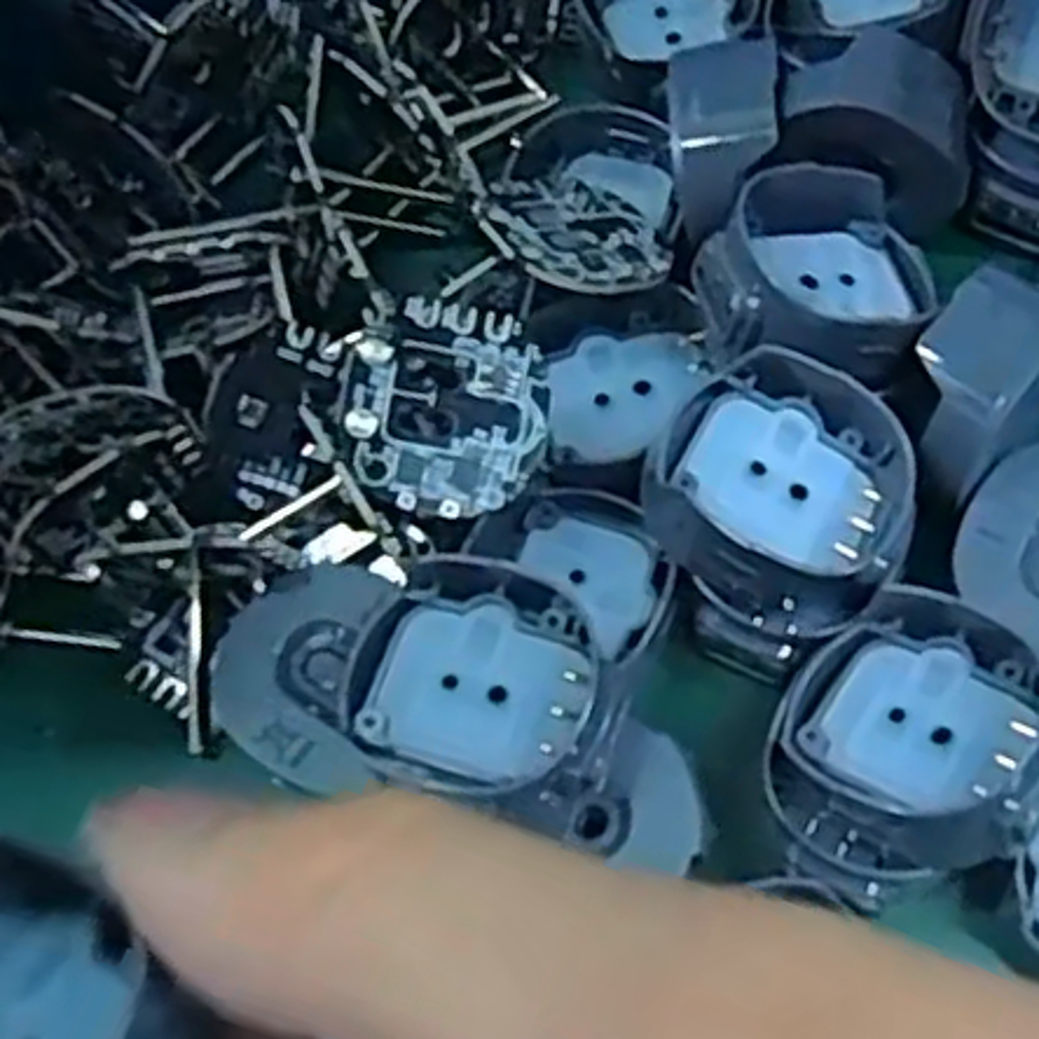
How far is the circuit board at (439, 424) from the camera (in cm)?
15.1
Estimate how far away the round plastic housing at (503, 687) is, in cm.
14.3
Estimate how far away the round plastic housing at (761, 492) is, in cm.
15.5
